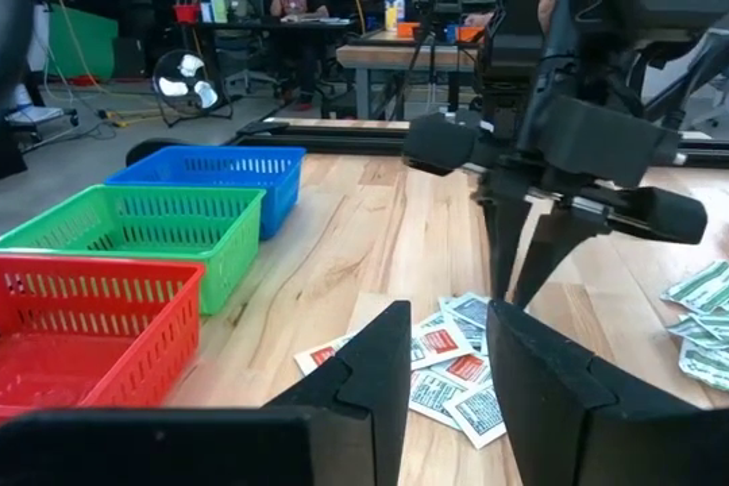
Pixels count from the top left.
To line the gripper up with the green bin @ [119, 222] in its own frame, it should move 10.6 in left and 2.1 in down.
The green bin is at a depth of 15.0 in.
